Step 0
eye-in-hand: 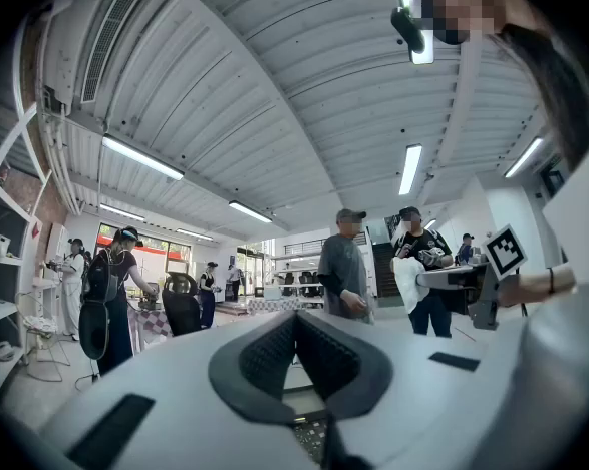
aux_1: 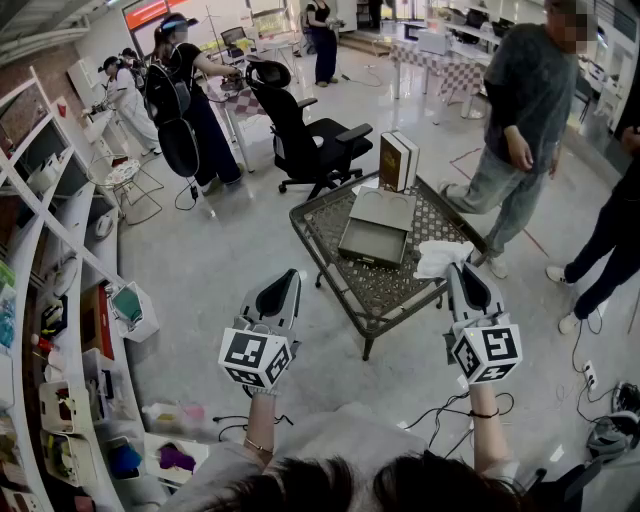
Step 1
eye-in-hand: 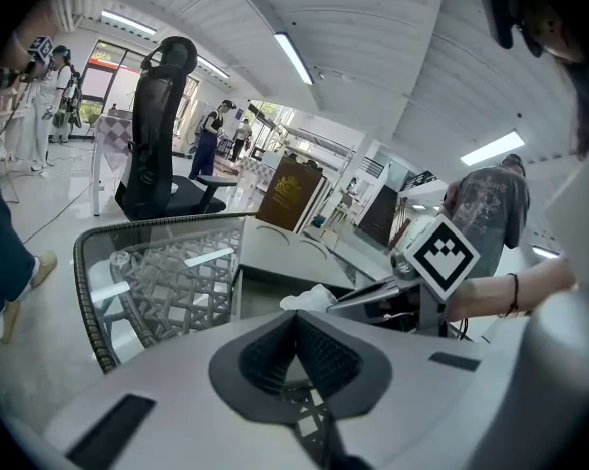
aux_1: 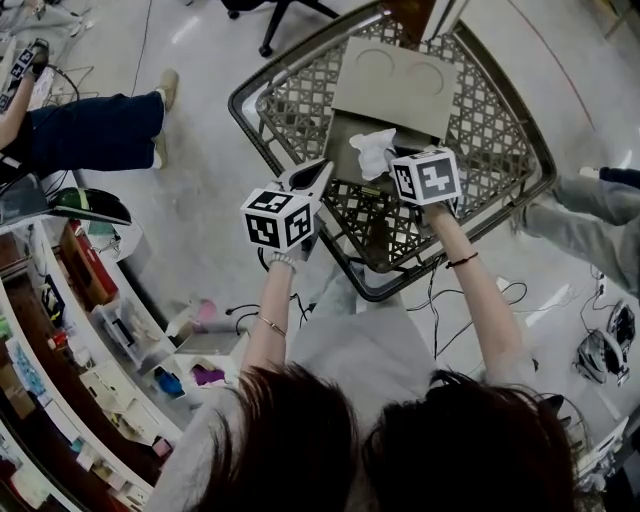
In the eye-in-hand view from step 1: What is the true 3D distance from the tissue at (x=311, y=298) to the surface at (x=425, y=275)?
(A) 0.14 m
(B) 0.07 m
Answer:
A
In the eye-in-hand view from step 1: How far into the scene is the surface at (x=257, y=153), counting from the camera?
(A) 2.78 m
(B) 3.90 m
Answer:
A
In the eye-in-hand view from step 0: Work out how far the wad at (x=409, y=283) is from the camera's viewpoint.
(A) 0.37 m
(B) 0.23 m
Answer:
B
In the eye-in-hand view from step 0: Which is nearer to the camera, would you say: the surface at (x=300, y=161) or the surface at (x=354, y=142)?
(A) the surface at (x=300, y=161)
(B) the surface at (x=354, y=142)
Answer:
B
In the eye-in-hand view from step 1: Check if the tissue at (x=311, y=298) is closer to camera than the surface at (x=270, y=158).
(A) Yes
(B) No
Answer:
A
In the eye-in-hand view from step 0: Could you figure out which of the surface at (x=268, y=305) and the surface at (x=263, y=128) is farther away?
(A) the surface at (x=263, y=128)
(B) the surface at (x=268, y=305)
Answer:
B
